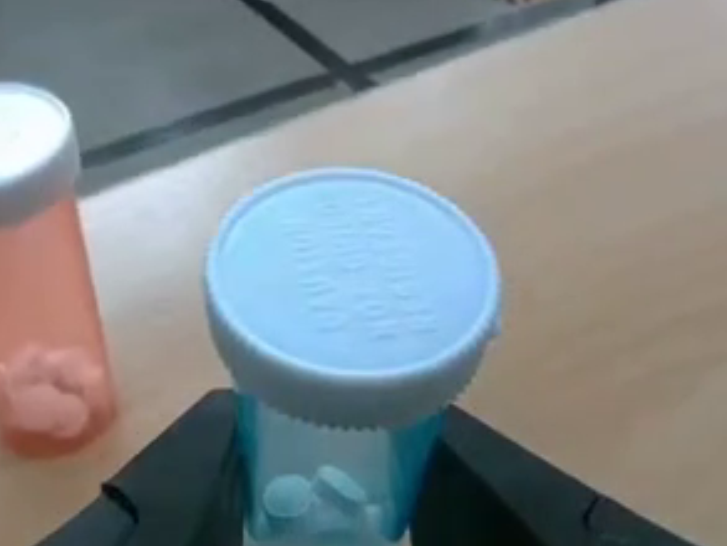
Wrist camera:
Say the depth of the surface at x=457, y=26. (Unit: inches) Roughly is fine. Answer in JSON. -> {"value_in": 90}
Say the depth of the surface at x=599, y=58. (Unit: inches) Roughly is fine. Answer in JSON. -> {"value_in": 10}
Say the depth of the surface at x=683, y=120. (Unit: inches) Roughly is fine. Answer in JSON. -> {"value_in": 9}
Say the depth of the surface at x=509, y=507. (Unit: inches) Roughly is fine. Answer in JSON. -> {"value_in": 3}
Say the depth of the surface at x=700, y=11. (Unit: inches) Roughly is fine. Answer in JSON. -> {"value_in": 11}
